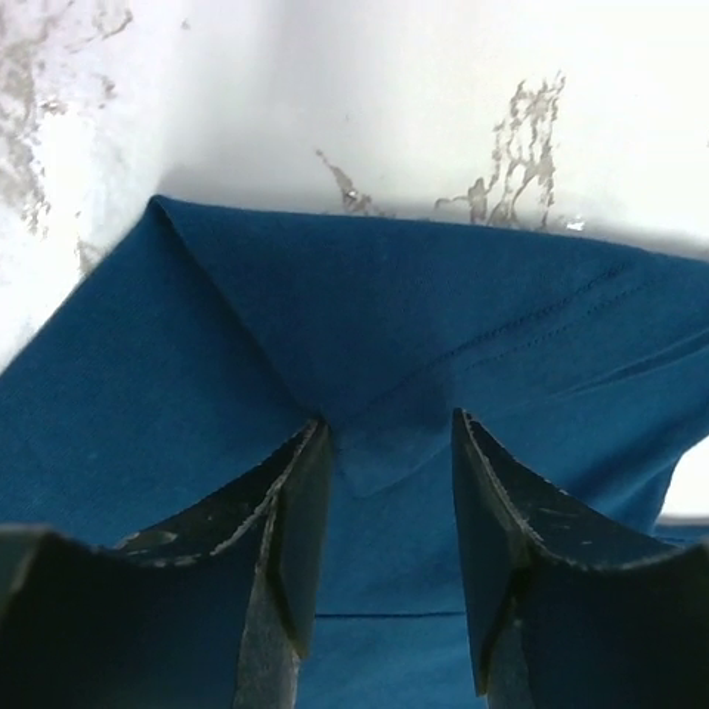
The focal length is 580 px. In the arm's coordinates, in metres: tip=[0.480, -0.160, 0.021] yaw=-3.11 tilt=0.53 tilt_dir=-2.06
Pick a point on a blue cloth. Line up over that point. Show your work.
Blue cloth: pixel (228, 325)
Going straight down, the gripper lands at: (384, 421)
Error right in the picture ≈ -0.036 m
Error up in the picture ≈ 0.031 m
Picture right, in the arm's axes = (cos(yaw), sin(yaw)) = (cos(-3.11), sin(-3.11)) = (-1.000, -0.032)
Picture up, in the arm's axes = (-sin(yaw), cos(yaw)) = (0.032, -1.000)
Move = error right · picture right + error up · picture up = -0.036 · (-1.000, -0.032) + 0.031 · (0.032, -1.000) = (0.037, -0.030) m
Goal = tip + move = (0.480, -0.160) + (0.037, -0.030) = (0.517, -0.190) m
Length of the move = √(0.037² + (-0.030)²) = 0.048 m
Lined up before the move (within 0.02 m)? 0.048 ≥ 0.02, so no
